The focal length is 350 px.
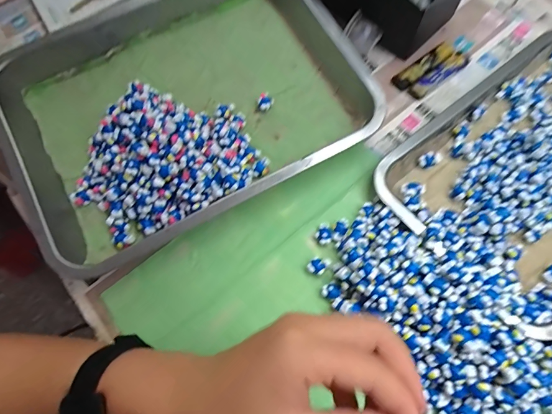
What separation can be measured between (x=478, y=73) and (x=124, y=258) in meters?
0.428

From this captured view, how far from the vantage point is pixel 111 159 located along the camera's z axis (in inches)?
13.63

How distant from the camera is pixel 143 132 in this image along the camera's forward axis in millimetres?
342

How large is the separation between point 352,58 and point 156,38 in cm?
22.7

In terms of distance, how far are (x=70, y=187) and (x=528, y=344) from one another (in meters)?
0.438

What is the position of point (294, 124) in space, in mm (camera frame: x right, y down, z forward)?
(21, -90, 389)

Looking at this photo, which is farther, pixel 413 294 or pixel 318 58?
pixel 318 58

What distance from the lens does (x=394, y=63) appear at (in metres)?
0.418

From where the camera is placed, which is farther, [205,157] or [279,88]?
[279,88]

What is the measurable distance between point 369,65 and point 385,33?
0.126 ft

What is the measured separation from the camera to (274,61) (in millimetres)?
419

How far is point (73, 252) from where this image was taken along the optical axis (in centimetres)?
35.3

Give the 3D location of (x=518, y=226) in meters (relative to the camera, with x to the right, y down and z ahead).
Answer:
(0.225, 0.019, 0.318)

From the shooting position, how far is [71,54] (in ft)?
1.325

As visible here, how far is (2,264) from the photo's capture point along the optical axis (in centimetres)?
135.0

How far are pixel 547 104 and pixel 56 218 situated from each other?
53.0cm

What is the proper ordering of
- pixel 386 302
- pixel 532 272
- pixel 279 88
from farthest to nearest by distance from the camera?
1. pixel 279 88
2. pixel 532 272
3. pixel 386 302

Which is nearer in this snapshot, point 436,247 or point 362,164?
point 436,247

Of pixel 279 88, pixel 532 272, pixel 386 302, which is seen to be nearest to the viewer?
pixel 386 302

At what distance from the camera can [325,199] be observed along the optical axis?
350mm

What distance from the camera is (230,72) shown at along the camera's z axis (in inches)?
16.20

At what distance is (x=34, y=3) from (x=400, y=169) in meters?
0.503

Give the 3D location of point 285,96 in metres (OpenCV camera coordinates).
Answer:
(0.012, -0.124, 0.401)
